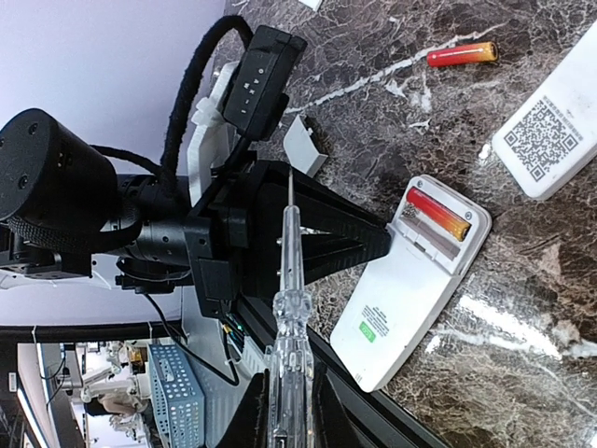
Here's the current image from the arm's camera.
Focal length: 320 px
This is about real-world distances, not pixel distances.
Quick check: how far is the spot at (401, 397) from the spot at (368, 40)? A rough figure will do. Say it as you would aloud.

Twenty-six centimetres.

Quick check: how far is the spot at (408, 416) from the spot at (116, 388)? A rough figure will do. Say it as you would aloud.

One hundred twenty-three centimetres.

Quick check: how far is the spot at (488, 245) from the spot at (146, 220)? A rough figure will do. Say it as you would aloud.

Eighteen centimetres.

